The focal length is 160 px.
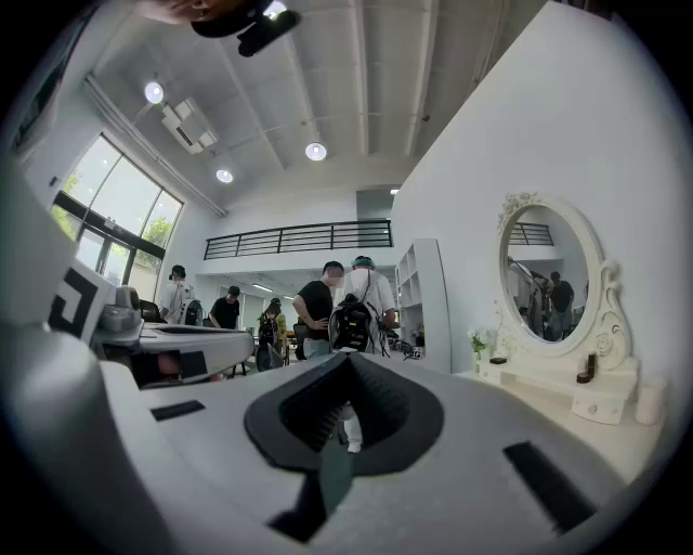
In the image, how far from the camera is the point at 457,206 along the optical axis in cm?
107.3

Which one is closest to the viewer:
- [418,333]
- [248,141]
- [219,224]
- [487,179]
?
[487,179]

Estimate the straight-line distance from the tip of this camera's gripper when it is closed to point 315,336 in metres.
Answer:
1.322

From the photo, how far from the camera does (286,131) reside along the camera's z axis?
3.130 m

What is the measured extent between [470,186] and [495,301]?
0.757 meters

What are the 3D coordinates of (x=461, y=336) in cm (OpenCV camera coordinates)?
(86.2, 50.1, 104.6)

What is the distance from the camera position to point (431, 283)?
4.505 feet

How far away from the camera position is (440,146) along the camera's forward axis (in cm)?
114.4

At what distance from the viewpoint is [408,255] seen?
168.3 centimetres

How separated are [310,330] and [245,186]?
522.2 cm

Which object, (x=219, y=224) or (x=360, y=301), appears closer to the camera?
(x=360, y=301)

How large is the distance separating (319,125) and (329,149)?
2.427 feet

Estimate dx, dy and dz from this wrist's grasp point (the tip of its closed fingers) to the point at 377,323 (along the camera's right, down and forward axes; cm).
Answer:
(20.5, 31.0, 97.6)

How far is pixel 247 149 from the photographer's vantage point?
3.299 m

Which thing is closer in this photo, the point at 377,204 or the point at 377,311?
the point at 377,311

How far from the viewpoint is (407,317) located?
1.833 metres

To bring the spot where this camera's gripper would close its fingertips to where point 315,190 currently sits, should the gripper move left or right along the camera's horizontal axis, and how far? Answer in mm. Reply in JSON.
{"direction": "left", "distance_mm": 876}

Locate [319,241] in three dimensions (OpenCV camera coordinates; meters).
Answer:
(-0.662, -0.685, 3.685)

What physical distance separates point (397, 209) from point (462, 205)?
1899mm

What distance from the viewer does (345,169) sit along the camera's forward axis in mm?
4103

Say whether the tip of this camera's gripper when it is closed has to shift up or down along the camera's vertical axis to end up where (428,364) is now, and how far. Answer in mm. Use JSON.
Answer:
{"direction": "down", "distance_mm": 729}

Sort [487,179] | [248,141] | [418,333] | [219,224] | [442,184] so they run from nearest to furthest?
[487,179] → [442,184] → [418,333] → [248,141] → [219,224]

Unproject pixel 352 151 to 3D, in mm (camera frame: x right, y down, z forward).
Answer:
(105, -3331, 3941)

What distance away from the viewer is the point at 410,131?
3.256m

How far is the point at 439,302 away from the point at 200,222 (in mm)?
5818

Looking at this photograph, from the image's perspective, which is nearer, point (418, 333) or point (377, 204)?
point (418, 333)

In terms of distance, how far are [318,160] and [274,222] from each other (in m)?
2.267
